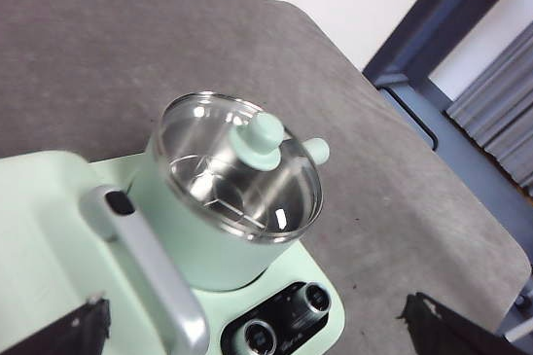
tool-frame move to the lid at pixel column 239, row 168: Left 2 centimetres, down 3 centimetres, forward 26 centimetres.
